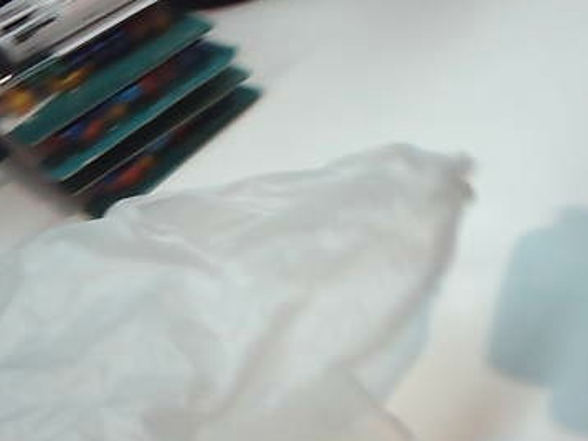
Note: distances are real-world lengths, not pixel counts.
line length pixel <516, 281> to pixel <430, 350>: 5.1 centimeters
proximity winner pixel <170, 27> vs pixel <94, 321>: Pixel <94, 321>
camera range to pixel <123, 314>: 31.7 centimeters
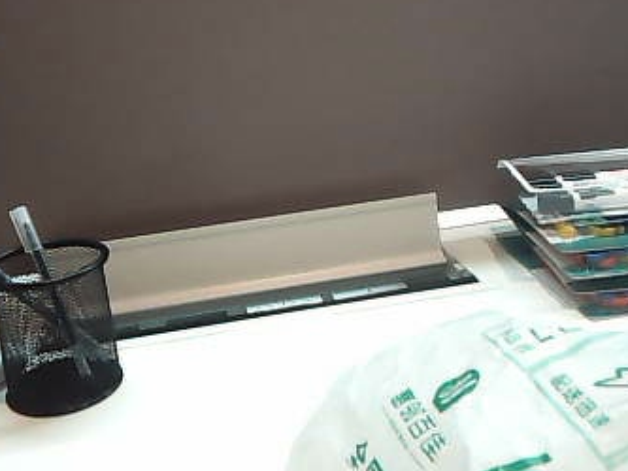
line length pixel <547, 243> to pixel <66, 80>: 43.0 centimeters
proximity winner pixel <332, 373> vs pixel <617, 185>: Pixel <332, 373>
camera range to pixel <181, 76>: 74.5 centimeters
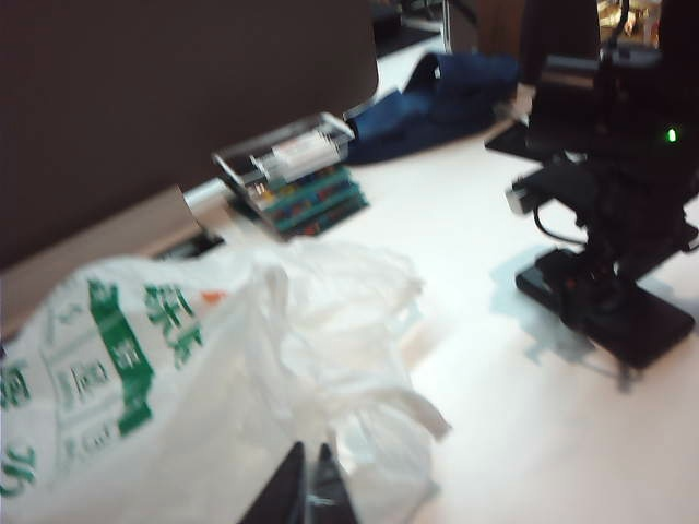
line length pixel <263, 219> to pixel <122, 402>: 40.9 centimeters
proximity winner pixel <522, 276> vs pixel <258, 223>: Pixel <522, 276>
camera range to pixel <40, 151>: 58.2 centimeters
